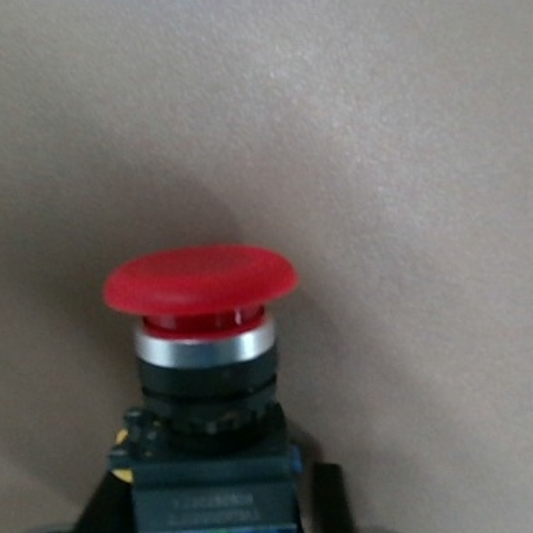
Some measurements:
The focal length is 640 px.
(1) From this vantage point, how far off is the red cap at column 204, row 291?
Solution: 119 mm.
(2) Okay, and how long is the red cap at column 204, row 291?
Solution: 37 mm.
